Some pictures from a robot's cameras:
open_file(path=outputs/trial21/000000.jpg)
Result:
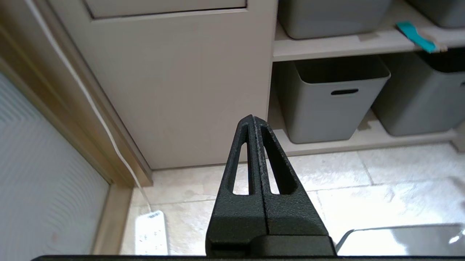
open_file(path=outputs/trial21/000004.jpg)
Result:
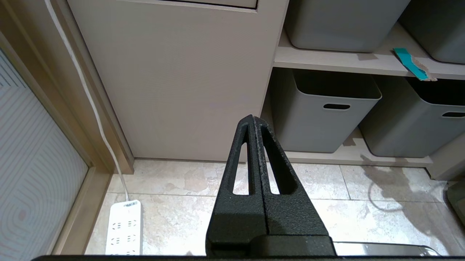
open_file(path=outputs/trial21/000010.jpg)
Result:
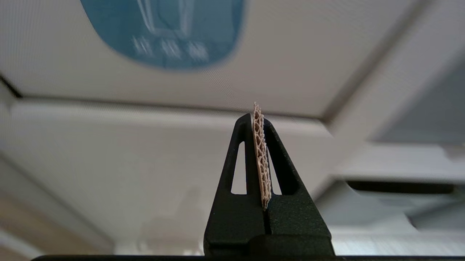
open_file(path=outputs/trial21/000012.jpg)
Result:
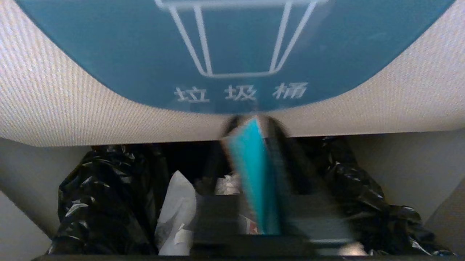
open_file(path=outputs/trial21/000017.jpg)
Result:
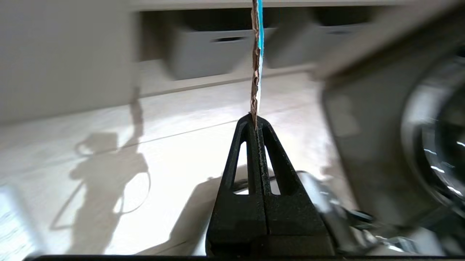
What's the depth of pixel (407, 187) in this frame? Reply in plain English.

I'd estimate 76.2 cm.

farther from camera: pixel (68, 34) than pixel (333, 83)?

nope

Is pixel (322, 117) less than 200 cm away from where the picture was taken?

yep

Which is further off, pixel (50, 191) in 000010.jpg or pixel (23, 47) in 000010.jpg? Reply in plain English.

My answer is pixel (50, 191) in 000010.jpg.

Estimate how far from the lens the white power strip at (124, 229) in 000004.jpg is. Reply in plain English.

The depth is 71.6 cm.

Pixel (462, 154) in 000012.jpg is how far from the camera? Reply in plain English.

Estimated at 21.3 cm.

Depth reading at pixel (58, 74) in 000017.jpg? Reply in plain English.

Its depth is about 48.3 cm.

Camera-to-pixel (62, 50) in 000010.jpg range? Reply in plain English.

16.8 cm from the camera.

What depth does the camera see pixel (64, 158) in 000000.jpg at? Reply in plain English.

It's about 56.7 cm away.

